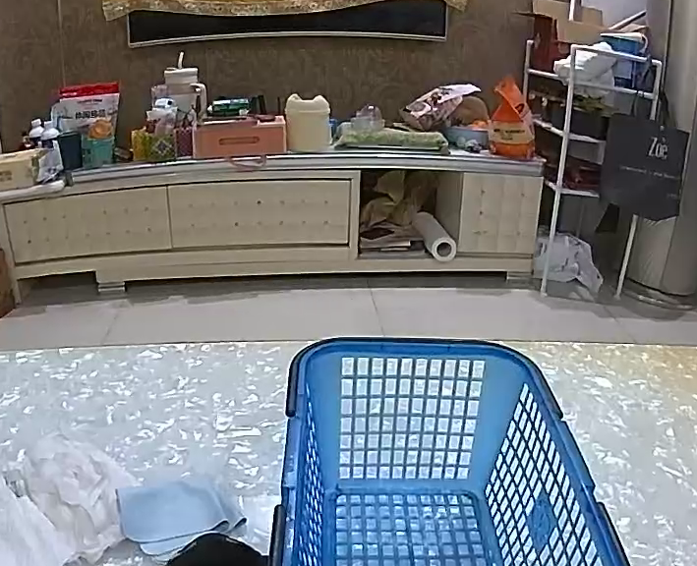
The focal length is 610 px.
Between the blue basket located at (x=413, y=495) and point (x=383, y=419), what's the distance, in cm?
8.6 centimeters.

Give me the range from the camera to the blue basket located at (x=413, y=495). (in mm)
476 millimeters.

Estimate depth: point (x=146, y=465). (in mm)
510 millimeters.

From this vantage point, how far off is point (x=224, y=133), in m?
1.671 meters.

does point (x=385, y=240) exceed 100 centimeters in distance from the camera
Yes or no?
Yes.

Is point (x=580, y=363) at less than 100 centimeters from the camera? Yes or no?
Yes.

